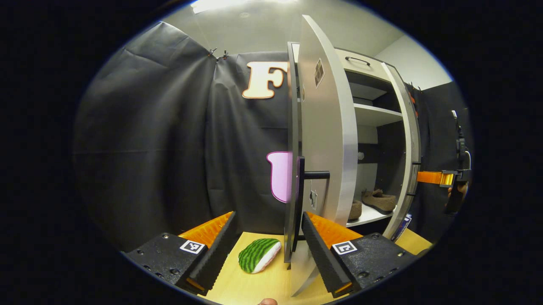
- Please report the distance between the lens and the spot at (214, 248). In inches, please.
- 2.6 inches
- I need to know: is the door handle seen at (300, 203) nearer the camera than the spot at (291, 55) is?
- yes
- how far away is the spot at (291, 55) from the door handle seen at (300, 203)
In inches, please.
- 18.3 inches
- Compute the depth of the spot at (278, 201) in camera coordinates. In inches, please.
- 26.2 inches
- whats closer to the camera the spot at (317, 79) or the spot at (208, 155)
- the spot at (317, 79)
- Report the depth value at the spot at (268, 104). In inches, please.
- 25.4 inches
- Now find how far the spot at (208, 155) is from the spot at (317, 79). In inches, please.
- 23.5 inches
- Is the spot at (231, 208) nearer than 11 inches to the camera or not?
- no
